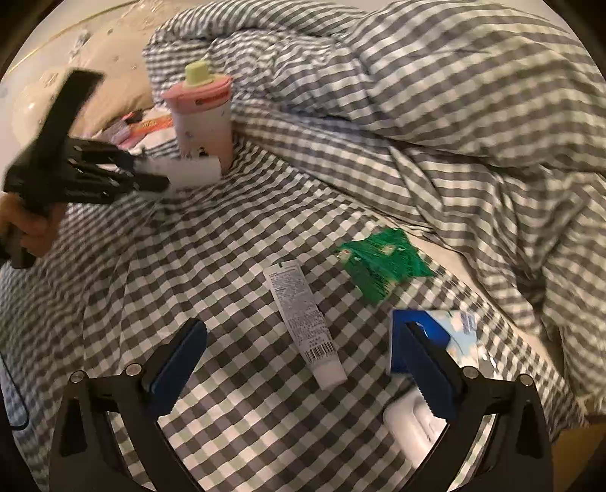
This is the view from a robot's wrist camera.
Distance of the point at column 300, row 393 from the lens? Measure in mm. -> 141 millimeters
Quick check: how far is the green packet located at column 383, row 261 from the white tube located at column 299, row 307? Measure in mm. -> 83 millimeters
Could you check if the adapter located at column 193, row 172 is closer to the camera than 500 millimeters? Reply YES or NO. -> YES
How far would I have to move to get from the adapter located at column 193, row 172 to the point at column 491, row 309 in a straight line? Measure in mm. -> 344 millimeters
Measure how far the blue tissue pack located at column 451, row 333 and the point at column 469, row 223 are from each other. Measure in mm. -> 129 millimeters
